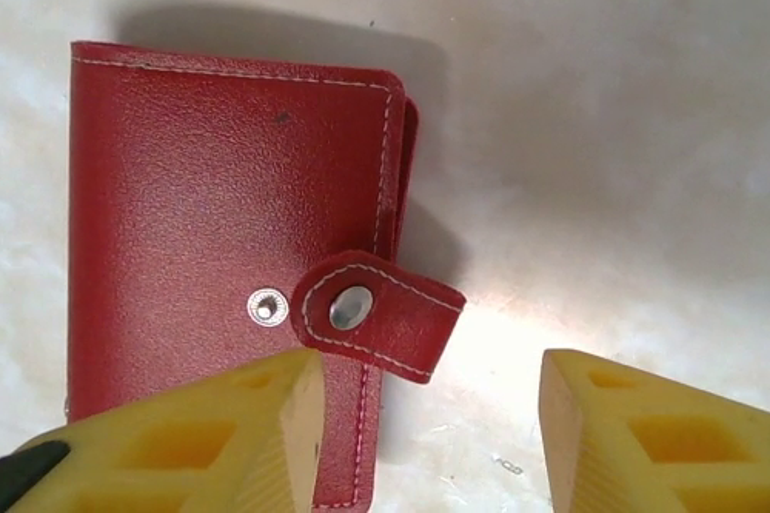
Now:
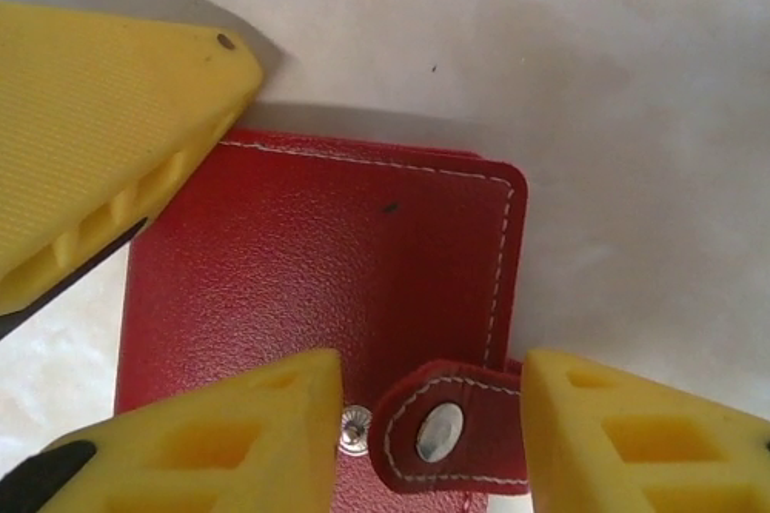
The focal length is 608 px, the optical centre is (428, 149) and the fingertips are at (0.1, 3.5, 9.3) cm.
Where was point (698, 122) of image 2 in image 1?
[601, 82]
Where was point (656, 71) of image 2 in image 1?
[569, 36]
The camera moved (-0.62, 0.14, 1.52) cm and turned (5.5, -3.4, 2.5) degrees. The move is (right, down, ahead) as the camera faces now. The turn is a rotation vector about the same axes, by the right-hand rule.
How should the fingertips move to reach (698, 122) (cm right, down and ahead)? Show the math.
Same point in image 1: (601, 82)
Lens distortion: small
With the camera's turn undone = (601, 82) rotated by (-5.5, 3.4, -2.5) degrees = (638, 132)
Shift in x = 638 - 698 = -60 px
Pixels from centre = 638 - 428 = 210 px
Depth = (focal length * move right - pixels from centre * move ahead) / shift = (608 * (-0.62) - 210 * 1.52) / (-60) = (-376.96 - 319.2) / (-60) = -696.16 / (-60) = 11.6 cm
Right of the camera = (x - centre x) * depth / focal length = (698 - 428) * 11.6 / 608 = 5.2 cm
Down from the camera = (y - centre y) * depth / focal length = (122 - 149) * 11.6 / 608 = -0.5 cm
From the fingertips = (right, down, depth) - fingertips = (5.2, -0.5, 11.6) - (0.1, 3.5, 9.3) = (5.1, -4.0, 2.3) cm
Between the fingers? no
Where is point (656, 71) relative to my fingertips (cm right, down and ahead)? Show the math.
Same point in image 1: (569, 36)
Lens distortion: small
With the camera's turn undone = (569, 36) rotated by (-5.5, 3.4, -2.5) degrees = (602, 87)
Shift in x = 602 - 656 = -54 px
Pixels from centre = 602 - 428 = 174 px
Depth = (focal length * move right - pixels from centre * move ahead) / shift = (608 * (-0.62) - 174 * 1.52) / (-54) = (-376.96 - 264.48) / (-54) = -641.44 / (-54) = 11.9 cm
Right of the camera = (x - centre x) * depth / focal length = (656 - 428) * 11.9 / 608 = 4.5 cm
Down from the camera = (y - centre y) * depth / focal length = (71 - 149) * 11.9 / 608 = -1.5 cm
From the fingertips = (right, down, depth) - fingertips = (4.5, -1.5, 11.9) - (0.1, 3.5, 9.3) = (4.4, -5.0, 2.6) cm
Between the fingers? no
